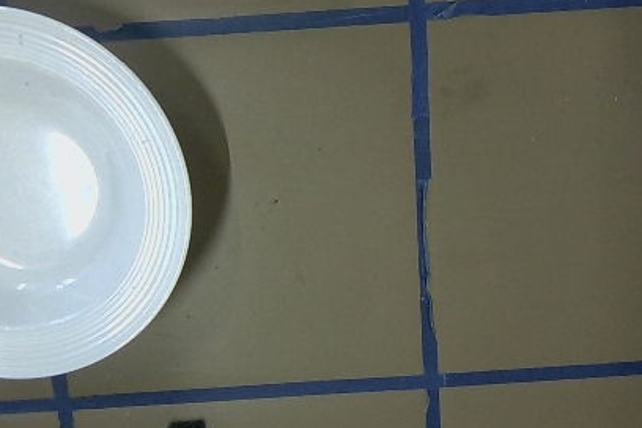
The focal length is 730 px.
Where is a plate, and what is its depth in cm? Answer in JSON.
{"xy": [27, 183], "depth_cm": 44.7}
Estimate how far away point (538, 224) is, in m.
0.46
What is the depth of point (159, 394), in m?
0.48
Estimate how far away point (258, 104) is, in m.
0.44
